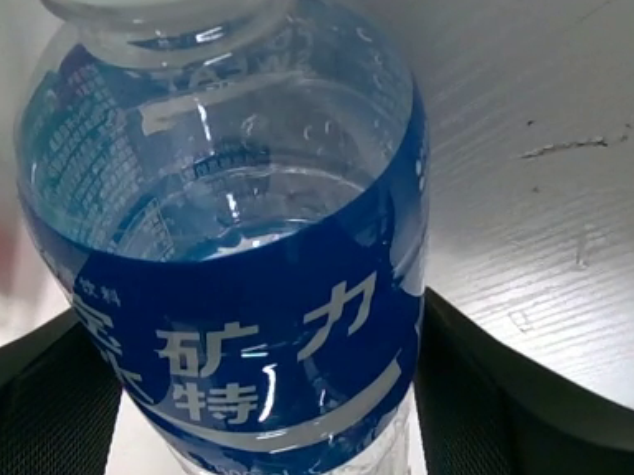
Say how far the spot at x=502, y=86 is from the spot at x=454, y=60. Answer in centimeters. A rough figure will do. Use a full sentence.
The estimated distance from the spot at x=454, y=60 to the spot at x=502, y=86 is 1 cm.
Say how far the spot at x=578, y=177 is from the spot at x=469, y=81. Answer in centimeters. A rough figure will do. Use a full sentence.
The estimated distance from the spot at x=469, y=81 to the spot at x=578, y=177 is 3 cm.
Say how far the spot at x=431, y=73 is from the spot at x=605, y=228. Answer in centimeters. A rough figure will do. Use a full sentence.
The estimated distance from the spot at x=605, y=228 to the spot at x=431, y=73 is 6 cm.
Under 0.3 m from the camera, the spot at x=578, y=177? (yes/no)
Yes
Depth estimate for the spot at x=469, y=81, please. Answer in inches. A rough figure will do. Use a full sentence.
In this image, the depth of the spot at x=469, y=81 is roughly 5 in.
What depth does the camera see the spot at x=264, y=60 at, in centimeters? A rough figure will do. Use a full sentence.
The camera is separated from the spot at x=264, y=60 by 10 cm.
